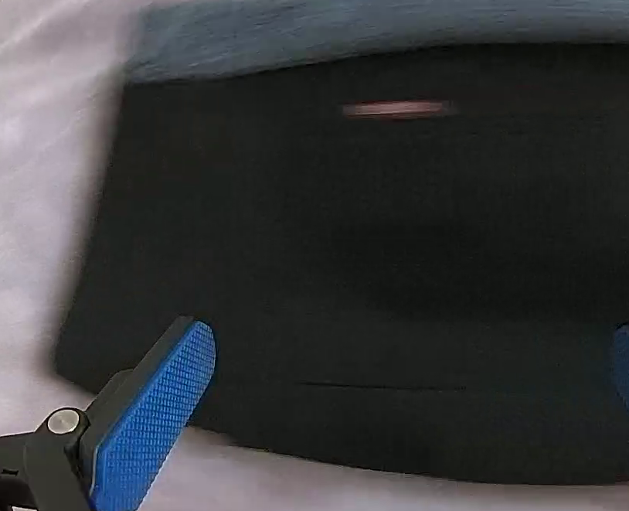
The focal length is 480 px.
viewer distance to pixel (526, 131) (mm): 140
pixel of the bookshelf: not in this picture
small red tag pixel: (396, 108)
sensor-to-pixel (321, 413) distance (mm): 153
